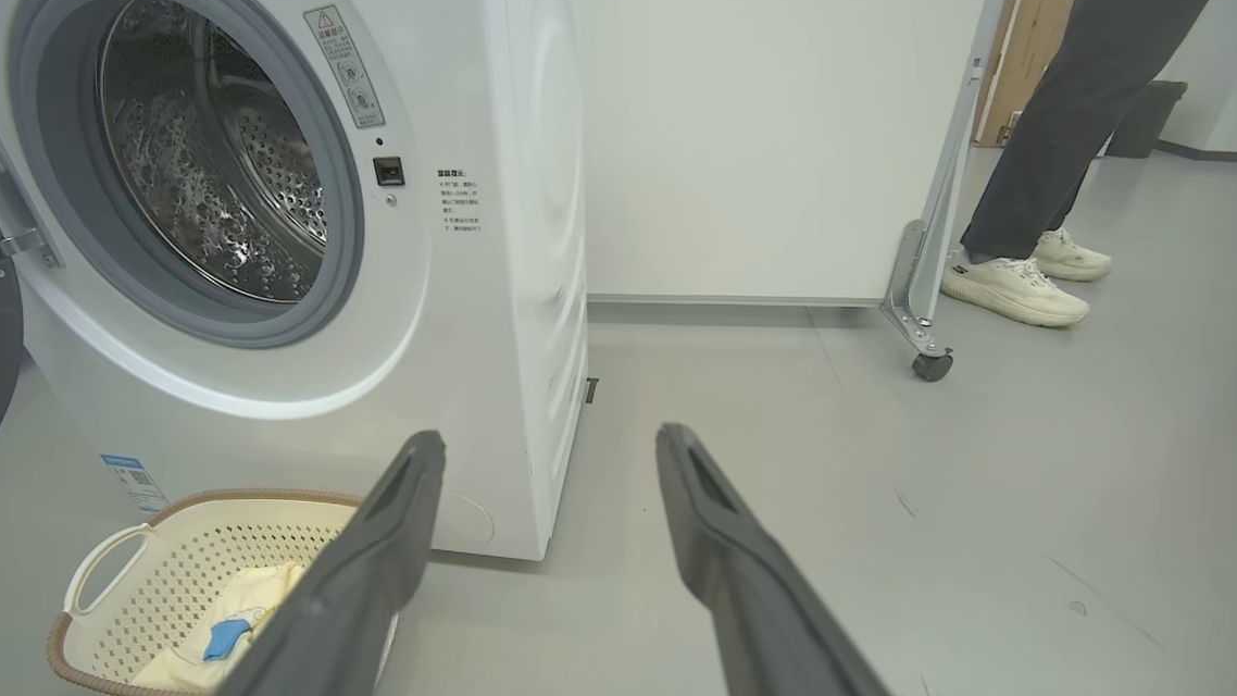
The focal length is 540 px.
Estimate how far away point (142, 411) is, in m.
0.60
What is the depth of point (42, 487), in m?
0.83
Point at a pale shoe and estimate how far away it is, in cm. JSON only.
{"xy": [1000, 284], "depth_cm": 109.1}
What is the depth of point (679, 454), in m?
0.10
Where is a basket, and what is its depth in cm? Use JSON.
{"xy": [227, 531], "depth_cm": 61.1}
